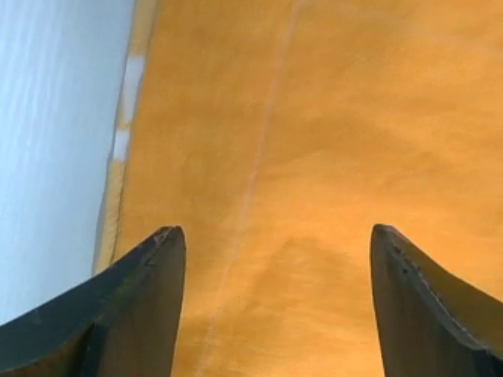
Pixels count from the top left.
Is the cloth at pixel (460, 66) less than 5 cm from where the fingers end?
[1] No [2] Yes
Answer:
1
